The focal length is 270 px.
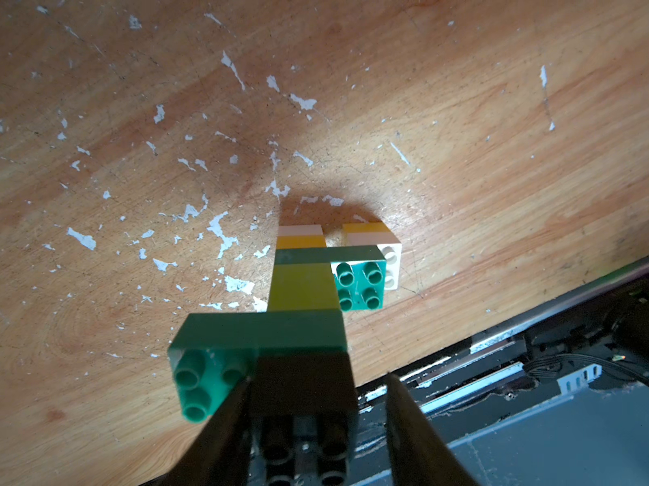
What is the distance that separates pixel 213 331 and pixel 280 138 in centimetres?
12.5

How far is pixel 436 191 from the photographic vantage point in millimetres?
205

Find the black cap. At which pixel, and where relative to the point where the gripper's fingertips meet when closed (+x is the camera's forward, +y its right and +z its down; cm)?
[301,386], offset (-1.5, -0.3, -0.8)

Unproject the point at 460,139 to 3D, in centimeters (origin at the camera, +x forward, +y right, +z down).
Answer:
(19.3, 9.4, -6.8)

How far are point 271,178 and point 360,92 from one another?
3.05 inches

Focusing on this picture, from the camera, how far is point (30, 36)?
5.58 inches

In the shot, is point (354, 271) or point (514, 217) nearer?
point (354, 271)

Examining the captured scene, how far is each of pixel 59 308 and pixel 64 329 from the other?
0.019m

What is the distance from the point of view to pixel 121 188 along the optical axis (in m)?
0.177

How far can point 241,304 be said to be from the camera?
22.1 cm

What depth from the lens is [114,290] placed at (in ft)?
0.667

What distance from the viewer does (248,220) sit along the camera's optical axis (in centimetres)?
19.6

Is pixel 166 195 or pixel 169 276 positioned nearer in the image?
pixel 166 195

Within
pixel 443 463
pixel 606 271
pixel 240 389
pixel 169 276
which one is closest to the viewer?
pixel 443 463

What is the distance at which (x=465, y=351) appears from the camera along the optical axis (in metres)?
0.274

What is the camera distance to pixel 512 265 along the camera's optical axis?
23.8 cm

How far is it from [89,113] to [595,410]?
547 millimetres

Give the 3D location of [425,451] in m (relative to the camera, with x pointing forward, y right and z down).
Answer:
(0.066, 0.023, 0.045)
